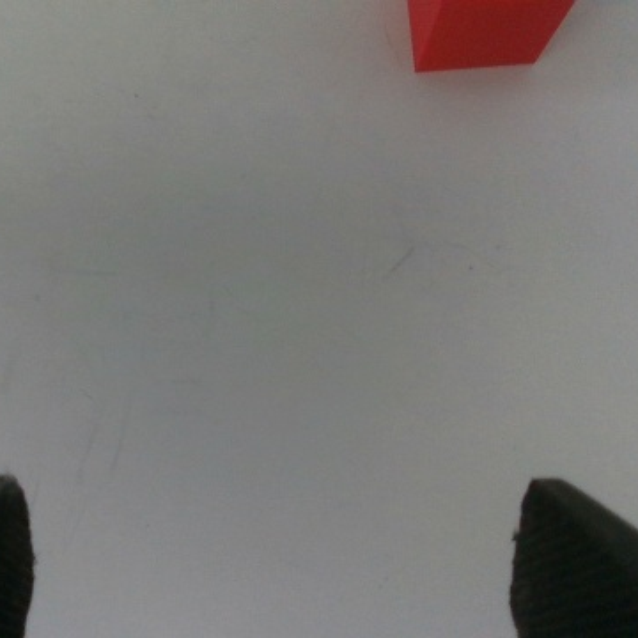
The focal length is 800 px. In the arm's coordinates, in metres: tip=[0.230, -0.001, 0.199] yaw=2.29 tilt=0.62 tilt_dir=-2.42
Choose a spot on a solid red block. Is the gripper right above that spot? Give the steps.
Solid red block: pixel (470, 32)
Where the gripper would land: (253, 541)
Error right in the image ≈ 0.082 m
Error up in the image ≈ 0.183 m
Image right, in the arm's axes = (cos(yaw), sin(yaw)) = (cos(2.29), sin(2.29)) = (-0.659, 0.752)
Image up, in the arm's axes = (-sin(yaw), cos(yaw)) = (-0.752, -0.659)
Move = error right × image right + error up × image up = 0.082 × (-0.659, 0.752) + 0.183 × (-0.752, -0.659) = (-0.192, -0.059) m
Goal = tip + move = (0.230, -0.001) + (-0.192, -0.059) = (0.038, -0.060) m
Length of the move = √((-0.192)² + (-0.059)²) = 0.201 m
Lined up (within 0.02 m)? 0.201 ≥ 0.02, so no
